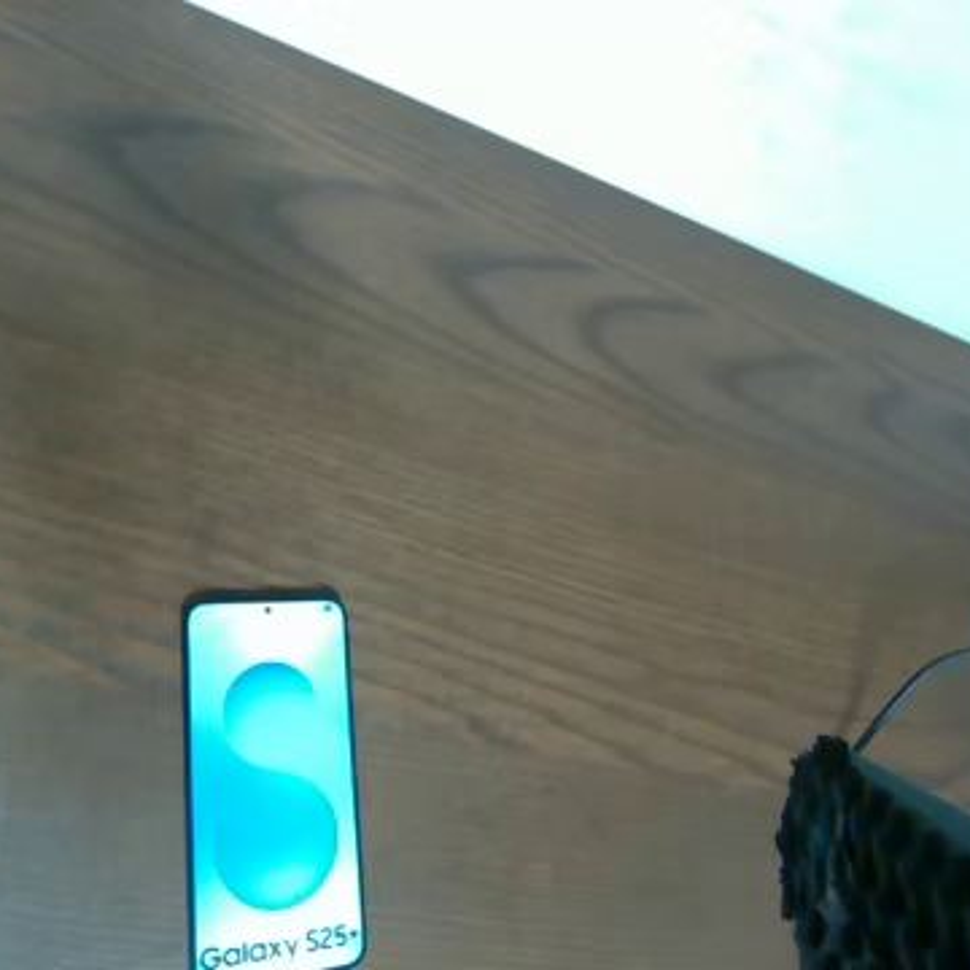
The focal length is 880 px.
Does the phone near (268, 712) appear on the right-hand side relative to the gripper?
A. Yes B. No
B. No
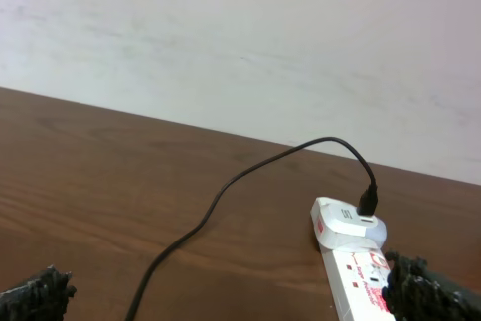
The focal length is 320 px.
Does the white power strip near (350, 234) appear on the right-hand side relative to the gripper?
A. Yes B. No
A. Yes
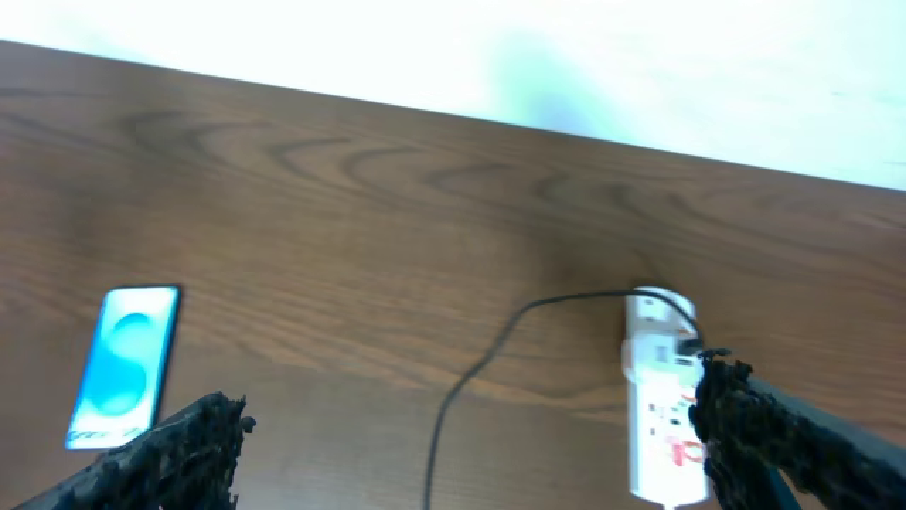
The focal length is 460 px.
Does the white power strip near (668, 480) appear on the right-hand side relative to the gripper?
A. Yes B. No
A. Yes
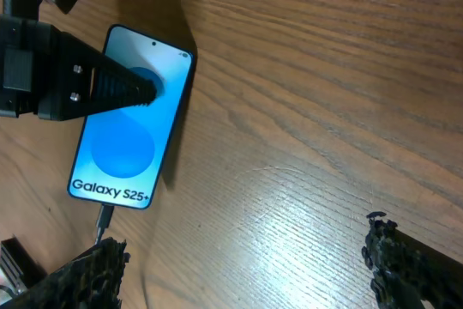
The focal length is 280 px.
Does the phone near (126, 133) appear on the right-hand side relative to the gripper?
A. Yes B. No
B. No
